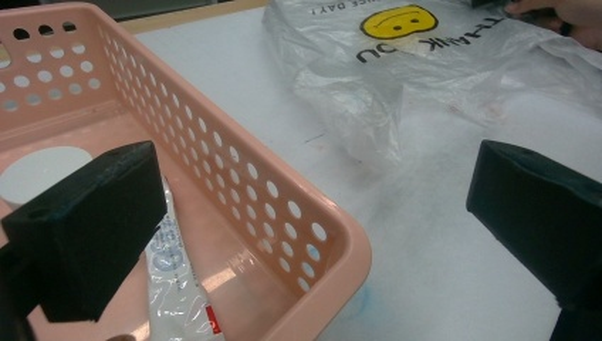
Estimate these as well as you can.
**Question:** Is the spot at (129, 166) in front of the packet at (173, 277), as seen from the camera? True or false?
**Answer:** true

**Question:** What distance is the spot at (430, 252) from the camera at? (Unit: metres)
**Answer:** 0.206 m

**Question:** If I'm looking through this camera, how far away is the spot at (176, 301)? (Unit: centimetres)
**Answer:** 15.8 cm

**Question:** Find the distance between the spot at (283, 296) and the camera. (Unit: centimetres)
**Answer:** 17.5 cm

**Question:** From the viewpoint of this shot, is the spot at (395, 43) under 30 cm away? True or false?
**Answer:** false

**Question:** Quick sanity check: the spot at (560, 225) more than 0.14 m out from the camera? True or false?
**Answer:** false

